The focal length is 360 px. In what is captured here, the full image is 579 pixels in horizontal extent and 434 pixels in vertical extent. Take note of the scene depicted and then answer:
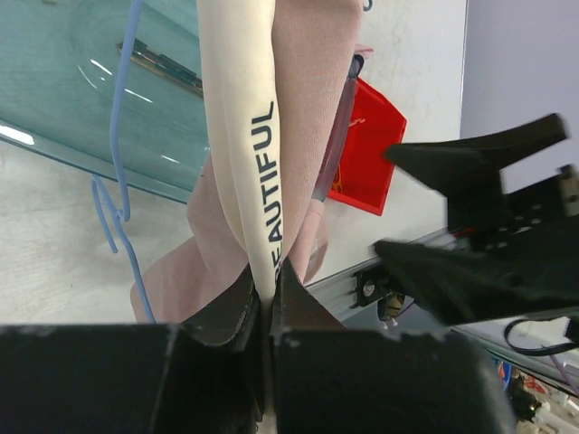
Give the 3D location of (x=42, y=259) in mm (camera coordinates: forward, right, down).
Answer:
(316, -219, 35)

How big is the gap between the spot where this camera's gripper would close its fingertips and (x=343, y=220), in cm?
42.2

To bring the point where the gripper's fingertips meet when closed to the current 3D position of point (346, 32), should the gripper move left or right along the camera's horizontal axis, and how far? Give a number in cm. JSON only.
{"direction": "right", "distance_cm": 2.1}

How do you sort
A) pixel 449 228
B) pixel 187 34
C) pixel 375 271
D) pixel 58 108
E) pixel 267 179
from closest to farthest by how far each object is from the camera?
pixel 267 179 → pixel 449 228 → pixel 58 108 → pixel 187 34 → pixel 375 271

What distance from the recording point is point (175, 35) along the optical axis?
0.354m

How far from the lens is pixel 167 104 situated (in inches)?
14.18

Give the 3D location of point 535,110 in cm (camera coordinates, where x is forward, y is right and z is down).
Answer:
(69.1, 48.6, -21.7)

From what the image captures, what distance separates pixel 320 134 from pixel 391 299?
622 millimetres

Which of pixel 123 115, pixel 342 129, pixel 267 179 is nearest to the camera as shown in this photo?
pixel 267 179

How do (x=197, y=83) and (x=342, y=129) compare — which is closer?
(x=197, y=83)

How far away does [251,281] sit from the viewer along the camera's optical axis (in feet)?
0.360

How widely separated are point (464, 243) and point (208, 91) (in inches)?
9.87

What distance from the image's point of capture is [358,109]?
0.522m

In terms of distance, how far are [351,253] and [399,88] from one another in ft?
0.948

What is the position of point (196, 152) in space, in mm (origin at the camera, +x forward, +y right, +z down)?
(389, -99, -75)

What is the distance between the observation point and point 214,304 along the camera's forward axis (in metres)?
0.091

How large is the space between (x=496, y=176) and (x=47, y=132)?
0.368 metres

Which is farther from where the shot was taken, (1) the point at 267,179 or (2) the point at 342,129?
(2) the point at 342,129

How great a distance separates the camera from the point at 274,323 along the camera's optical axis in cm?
7.9

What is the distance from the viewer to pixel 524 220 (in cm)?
24.4

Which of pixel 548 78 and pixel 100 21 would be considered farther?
pixel 548 78

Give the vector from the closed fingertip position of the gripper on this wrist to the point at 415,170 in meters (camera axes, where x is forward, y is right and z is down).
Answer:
(0.128, 0.105, -0.057)

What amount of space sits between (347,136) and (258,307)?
1.553ft

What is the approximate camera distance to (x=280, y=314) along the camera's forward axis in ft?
0.277

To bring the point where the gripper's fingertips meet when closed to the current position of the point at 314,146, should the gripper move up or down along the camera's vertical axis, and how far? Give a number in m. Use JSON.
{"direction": "up", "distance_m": 0.040}

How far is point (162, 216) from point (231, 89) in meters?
0.322

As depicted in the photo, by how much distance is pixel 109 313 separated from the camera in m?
0.360
